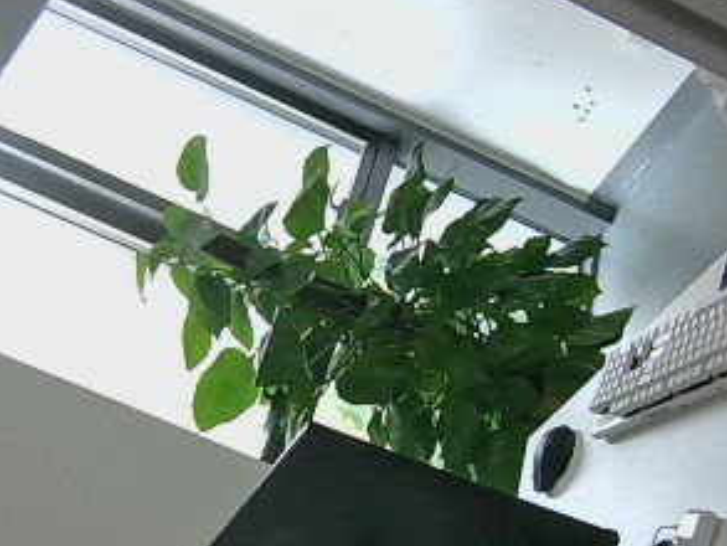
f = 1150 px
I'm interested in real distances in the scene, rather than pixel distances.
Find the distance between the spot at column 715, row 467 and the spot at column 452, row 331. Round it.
The direct distance between the spot at column 715, row 467 and the spot at column 452, row 331 works out to 1.9 metres.
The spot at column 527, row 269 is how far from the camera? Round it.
The range from the camera to the spot at column 527, row 269 is 3.1 metres.
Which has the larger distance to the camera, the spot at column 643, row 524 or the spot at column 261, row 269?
Of the spot at column 643, row 524 and the spot at column 261, row 269, the more distant from the viewpoint is the spot at column 261, row 269.
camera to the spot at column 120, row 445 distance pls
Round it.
The spot at column 120, row 445 lies at roughly 2.8 metres from the camera.
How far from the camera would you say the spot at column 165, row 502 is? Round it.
The camera depth at the spot at column 165, row 502 is 2.7 metres.
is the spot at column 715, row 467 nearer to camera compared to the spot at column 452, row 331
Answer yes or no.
Yes.
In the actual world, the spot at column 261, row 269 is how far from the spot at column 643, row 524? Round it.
In the real scene, the spot at column 261, row 269 and the spot at column 643, row 524 are separated by 1.9 metres, point to point.
